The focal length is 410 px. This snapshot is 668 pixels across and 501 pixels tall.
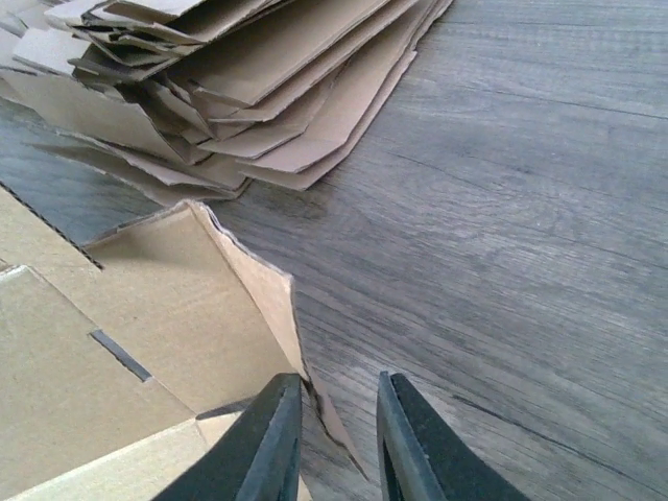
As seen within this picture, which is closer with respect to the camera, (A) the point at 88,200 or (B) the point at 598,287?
(B) the point at 598,287

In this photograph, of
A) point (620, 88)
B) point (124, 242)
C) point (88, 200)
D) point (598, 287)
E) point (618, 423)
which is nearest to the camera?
point (124, 242)

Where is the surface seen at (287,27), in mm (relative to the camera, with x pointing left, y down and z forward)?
(42, -209, 379)

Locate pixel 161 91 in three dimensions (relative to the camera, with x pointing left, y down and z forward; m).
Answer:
(0.131, -0.122, 0.309)

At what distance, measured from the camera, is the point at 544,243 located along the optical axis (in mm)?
237

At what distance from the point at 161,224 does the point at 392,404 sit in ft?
0.234

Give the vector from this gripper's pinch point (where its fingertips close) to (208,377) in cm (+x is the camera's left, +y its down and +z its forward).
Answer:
(4.6, 1.1, 5.2)

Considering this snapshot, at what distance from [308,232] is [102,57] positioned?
0.653ft

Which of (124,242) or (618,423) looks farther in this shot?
(618,423)

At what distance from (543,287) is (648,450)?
84 millimetres

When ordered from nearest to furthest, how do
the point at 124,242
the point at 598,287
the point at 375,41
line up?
the point at 124,242 < the point at 598,287 < the point at 375,41

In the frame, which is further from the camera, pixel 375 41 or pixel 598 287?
pixel 375 41

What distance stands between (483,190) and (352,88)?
0.470ft

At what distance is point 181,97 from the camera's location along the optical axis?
0.309 meters

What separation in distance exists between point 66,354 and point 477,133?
0.280m

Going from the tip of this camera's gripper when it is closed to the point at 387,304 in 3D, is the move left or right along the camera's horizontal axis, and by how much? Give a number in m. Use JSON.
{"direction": "right", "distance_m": 0.031}

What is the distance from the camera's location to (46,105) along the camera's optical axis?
337 mm

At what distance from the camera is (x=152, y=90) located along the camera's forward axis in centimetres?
31.6

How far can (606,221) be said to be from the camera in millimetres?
237

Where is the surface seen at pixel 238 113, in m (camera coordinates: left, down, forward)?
(0.071, -0.105, 0.310)

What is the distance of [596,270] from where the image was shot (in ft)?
0.729

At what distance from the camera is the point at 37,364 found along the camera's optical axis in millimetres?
131

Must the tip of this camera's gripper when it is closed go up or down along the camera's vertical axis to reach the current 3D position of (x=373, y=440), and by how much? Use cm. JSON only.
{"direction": "down", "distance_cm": 5.8}

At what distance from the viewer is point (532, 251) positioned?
23.6 cm

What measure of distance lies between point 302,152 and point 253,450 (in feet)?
0.817

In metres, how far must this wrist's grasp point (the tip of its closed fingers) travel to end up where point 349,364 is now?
0.128

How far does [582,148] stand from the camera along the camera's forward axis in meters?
0.269
